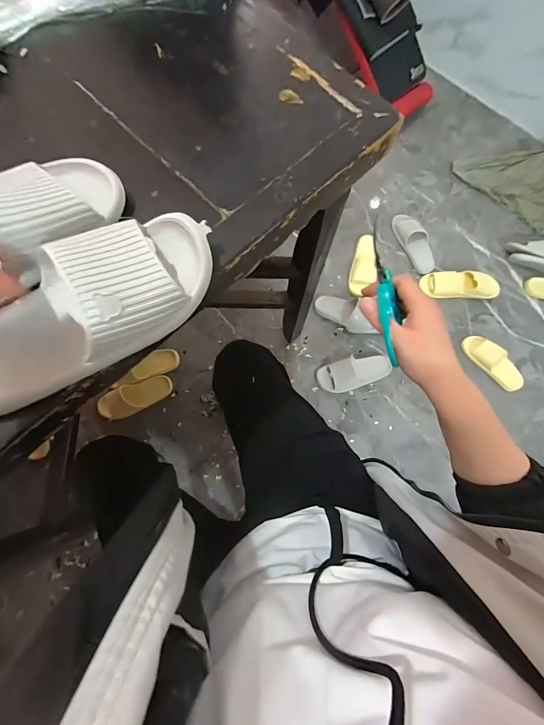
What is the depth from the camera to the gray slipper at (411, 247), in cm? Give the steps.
Opposite edges: (398, 214), (430, 272)
True span across the line of sight ≈ 26.9 cm
Span in pixels = √((430 - 398)² + (272 - 214)²) = 66 px
Focal length ≈ 320 px
Distance = focal length · true span / span in pixels = 320 · 26.9 / 66 = 130.4 cm
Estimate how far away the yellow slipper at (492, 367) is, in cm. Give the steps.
Opposite edges: (466, 337), (523, 386)
True span across the line of sight ≈ 28.0 cm
Span in pixels = √((523 - 466)² + (386 - 337)²) = 75 px
Distance = focal length · true span / span in pixels = 320 · 28.0 / 75 = 119.5 cm
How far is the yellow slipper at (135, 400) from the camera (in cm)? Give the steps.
Opposite edges: (98, 413), (171, 379)
True span across the line of sight ≈ 28.7 cm
Span in pixels = √((171 - 98)² + (413 - 379)²) = 81 px
Distance = focal length · true span / span in pixels = 320 · 28.7 / 81 = 113.4 cm
